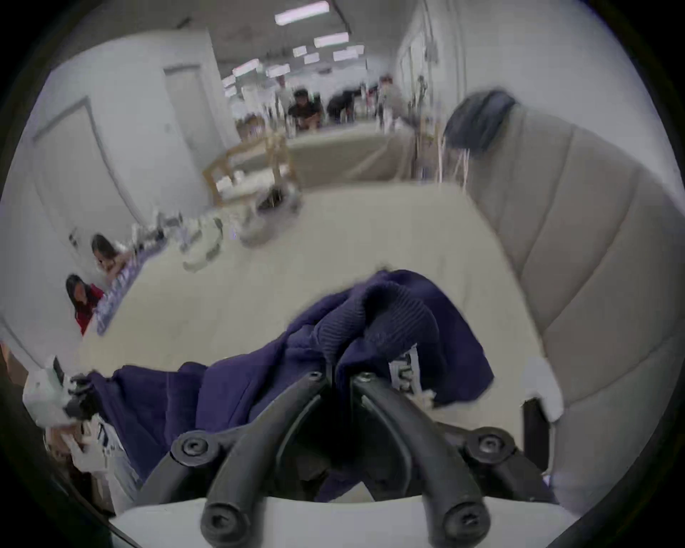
Pixel column 357, row 248 has a depth from the camera of 0.518 m.
Seen from the camera, of pixel column 304, row 289 and pixel column 203, row 262 the further one is pixel column 203, row 262.
The distance from the camera to pixel column 483, row 208 comes out to 0.509 m.
The estimated depth of pixel column 380, row 264 from the camera is 0.468 m.
From the look of it, pixel column 335, row 135 is 1.610 m from the camera.
In camera coordinates, pixel column 384, row 134 has a depth of 1.440 m.
The distance of pixel column 483, row 208 from pixel column 335, row 135 is about 1.638 m.
